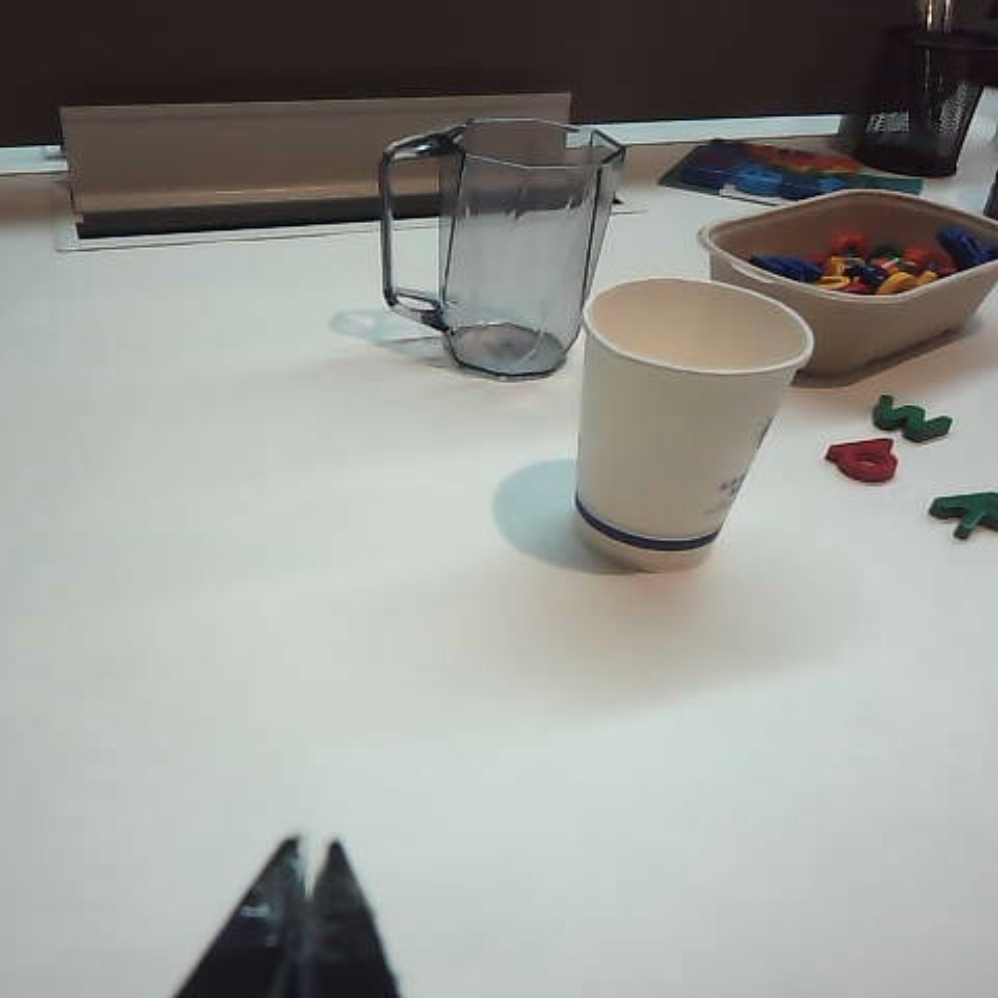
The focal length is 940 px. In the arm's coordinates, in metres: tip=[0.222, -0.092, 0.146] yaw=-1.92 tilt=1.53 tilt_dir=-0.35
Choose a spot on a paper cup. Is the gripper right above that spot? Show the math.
Paper cup: pixel (689, 414)
Where the gripper would land: below the image
Error right in the image ≈ 0.098 m
Error up in the image ≈ 0.203 m
Image right, in the arm's axes = (cos(yaw), sin(yaw)) = (cos(-1.92), sin(-1.92)) = (-0.342, -0.940)
Image up, in the arm's axes = (-sin(yaw), cos(yaw)) = (0.940, -0.342)
Move = error right × image right + error up × image up = 0.098 × (-0.342, -0.940) + 0.203 × (0.940, -0.342) = (0.157, -0.162) m
New position = tip + move = (0.222, -0.092) + (0.157, -0.162) = (0.379, -0.254) m
Distance to move = √(0.157² + (-0.162)²) = 0.226 m
Lined up (within 0.02 m)? 0.226 ≥ 0.02, so no
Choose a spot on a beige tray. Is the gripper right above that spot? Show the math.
Beige tray: pixel (861, 331)
Where the gripper would land: below the image
Error right in the image ≈ 0.223 m
Error up in the image ≈ 0.361 m
Image right, in the arm's axes = (cos(yaw), sin(yaw)) = (cos(-1.92), sin(-1.92)) = (-0.342, -0.940)
Image up, in the arm's axes = (-sin(yaw), cos(yaw)) = (0.940, -0.342)
Move = error right × image right + error up × image up = 0.223 × (-0.342, -0.940) + 0.361 × (0.940, -0.342) = (0.263, -0.333) m
New position = tip + move = (0.222, -0.092) + (0.263, -0.333) = (0.485, -0.425) m
Distance to move = √(0.263² + (-0.333)²) = 0.424 m
Lined up (within 0.02 m)? 0.424 ≥ 0.02, so no
